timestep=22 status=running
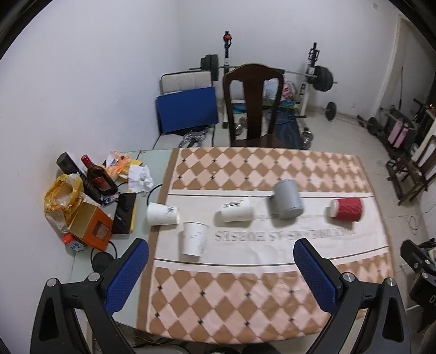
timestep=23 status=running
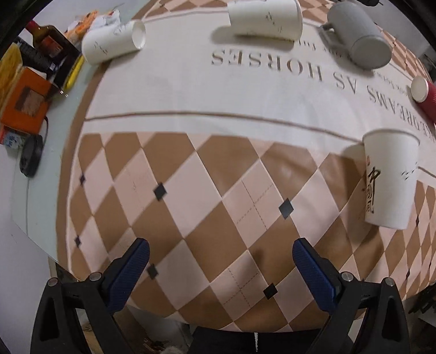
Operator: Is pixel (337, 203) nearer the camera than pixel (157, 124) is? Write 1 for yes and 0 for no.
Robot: 1
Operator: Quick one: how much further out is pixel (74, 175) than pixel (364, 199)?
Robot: Pixel (74, 175) is 3.8 cm farther back.
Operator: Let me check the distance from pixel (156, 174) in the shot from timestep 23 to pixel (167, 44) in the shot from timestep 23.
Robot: Best guess: 19.6 cm.
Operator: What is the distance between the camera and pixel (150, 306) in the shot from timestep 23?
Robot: I'd say 14.5 cm.
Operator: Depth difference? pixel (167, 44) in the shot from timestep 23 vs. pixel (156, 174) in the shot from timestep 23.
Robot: by 3.1 cm
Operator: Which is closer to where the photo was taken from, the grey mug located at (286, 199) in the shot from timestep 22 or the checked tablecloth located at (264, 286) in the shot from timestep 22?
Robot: The closer one is the checked tablecloth.
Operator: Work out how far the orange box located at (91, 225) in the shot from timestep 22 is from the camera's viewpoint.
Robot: 40.5 cm.
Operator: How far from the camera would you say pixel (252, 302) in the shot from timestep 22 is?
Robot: It's roughly 36.5 cm from the lens.
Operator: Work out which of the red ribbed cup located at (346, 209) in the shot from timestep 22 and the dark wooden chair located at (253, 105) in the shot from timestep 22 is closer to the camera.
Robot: The red ribbed cup sits closer.
